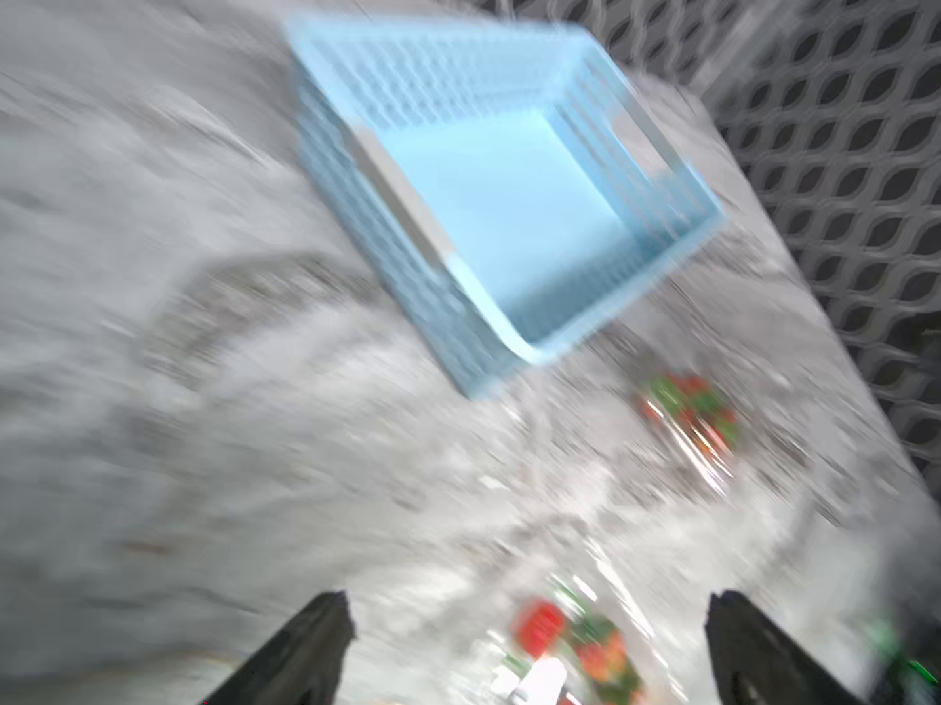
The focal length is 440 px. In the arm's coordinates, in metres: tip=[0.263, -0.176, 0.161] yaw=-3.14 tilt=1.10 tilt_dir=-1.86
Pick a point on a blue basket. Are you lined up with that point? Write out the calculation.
Blue basket: at (474, 170)
Spot straight below the gripper: (375, 645)
Gap right in the image ≈ 0.020 m
Gap up in the image ≈ 0.333 m
Image right, in the arm's axes = (cos(yaw), sin(yaw)) = (cos(-3.14), sin(-3.14)) = (-1.000, -0.002)
Image up, in the arm's axes = (-sin(yaw), cos(yaw)) = (0.002, -1.000)
Move = gap right * image right + gap up * image up = 0.020 * (-1.000, -0.002) + 0.333 * (0.002, -1.000) = (-0.019, -0.333) m
Goal = tip + move = (0.263, -0.176) + (-0.019, -0.333) = (0.244, -0.509) m
Length of the move = sqrt((-0.019)^2 + (-0.333)^2) = 0.334 m
Lined up (within 0.02 m)? 0.334 >= 0.02, so no
